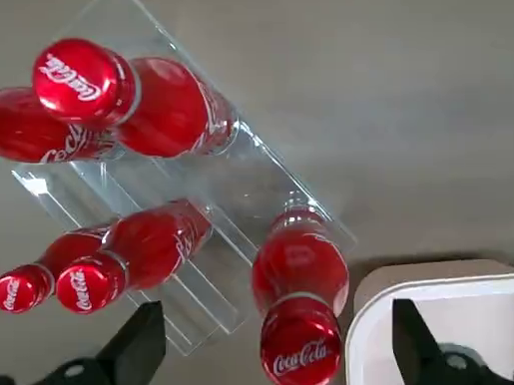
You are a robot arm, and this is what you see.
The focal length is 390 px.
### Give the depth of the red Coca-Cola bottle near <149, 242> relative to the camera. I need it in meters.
0.245m

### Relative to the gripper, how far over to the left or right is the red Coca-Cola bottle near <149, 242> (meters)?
0.089m left

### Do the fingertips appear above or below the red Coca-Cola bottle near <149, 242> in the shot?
below

